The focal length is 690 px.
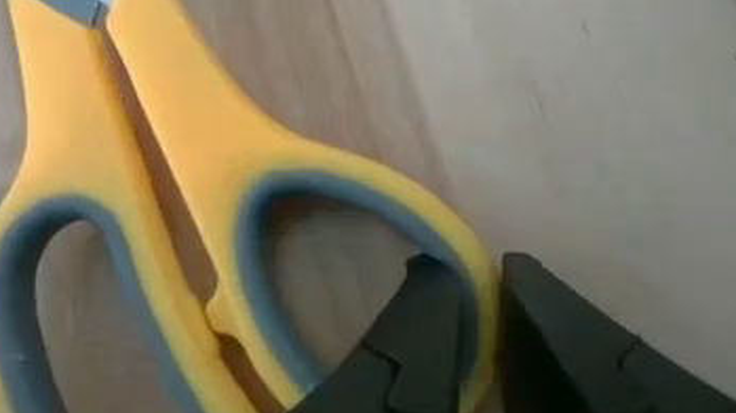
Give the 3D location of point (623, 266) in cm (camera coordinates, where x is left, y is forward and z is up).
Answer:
(-3.3, 8.7, -0.8)

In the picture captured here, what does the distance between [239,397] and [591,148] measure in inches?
2.30

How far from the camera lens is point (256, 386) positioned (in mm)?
99

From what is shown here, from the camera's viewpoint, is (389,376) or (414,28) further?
(414,28)

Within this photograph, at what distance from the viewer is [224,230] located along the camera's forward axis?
0.097 metres

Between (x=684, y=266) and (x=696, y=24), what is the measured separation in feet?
0.111

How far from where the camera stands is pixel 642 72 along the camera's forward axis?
0.091 meters

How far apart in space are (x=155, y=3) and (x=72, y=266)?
0.133 feet

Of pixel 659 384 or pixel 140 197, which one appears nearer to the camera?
pixel 659 384

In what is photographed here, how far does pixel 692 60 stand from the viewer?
9.0cm

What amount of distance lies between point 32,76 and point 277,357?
0.054 metres

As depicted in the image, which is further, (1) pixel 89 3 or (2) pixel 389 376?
(1) pixel 89 3

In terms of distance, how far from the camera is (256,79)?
0.099 meters

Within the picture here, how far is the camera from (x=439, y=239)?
0.089m

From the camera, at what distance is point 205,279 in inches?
3.96

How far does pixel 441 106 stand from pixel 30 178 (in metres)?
0.058

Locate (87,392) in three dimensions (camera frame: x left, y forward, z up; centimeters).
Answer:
(4.0, 10.2, -2.7)

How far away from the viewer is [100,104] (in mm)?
101

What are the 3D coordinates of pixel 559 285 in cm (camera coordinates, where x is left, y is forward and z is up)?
(-2.5, 8.8, -1.0)

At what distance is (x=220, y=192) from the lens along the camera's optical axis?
0.098m
